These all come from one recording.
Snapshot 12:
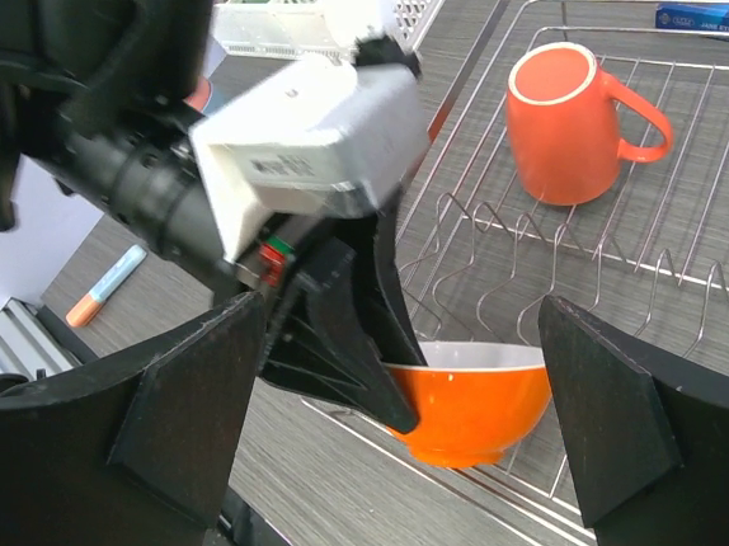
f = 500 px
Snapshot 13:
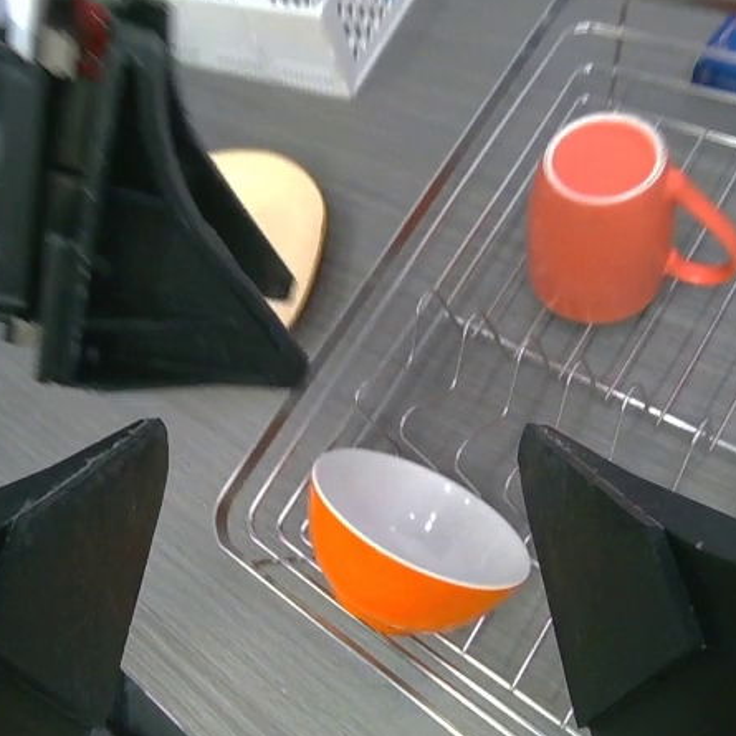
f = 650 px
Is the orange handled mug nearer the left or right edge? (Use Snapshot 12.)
right
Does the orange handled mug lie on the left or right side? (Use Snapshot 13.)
right
